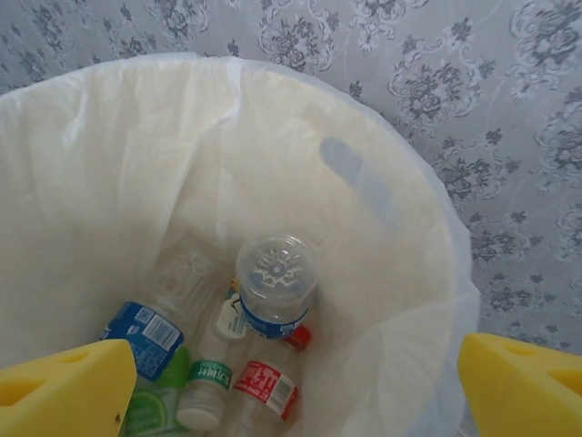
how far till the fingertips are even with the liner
19.0 cm
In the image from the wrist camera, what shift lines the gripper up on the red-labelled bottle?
left by 2.7 cm; down by 21.4 cm
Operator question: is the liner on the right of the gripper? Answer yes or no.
no
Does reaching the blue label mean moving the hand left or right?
left
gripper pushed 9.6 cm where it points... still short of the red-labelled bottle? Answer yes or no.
yes
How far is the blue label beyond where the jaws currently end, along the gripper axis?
19.0 cm
